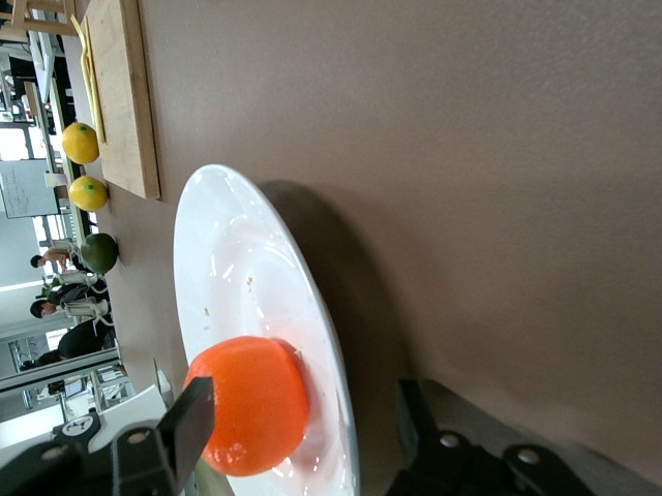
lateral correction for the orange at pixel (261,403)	Left.
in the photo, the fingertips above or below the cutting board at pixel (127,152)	Below.
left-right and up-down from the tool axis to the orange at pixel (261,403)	25 mm to the left / 21 mm down.
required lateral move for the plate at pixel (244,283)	Left.
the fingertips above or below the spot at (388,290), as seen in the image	Below.
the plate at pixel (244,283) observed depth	272 mm.
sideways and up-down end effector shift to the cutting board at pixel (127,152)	233 mm to the left / 139 mm up.
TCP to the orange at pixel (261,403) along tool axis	33 mm.
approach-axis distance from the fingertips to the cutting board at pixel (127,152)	333 mm.
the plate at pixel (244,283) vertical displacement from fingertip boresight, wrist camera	24 mm up.
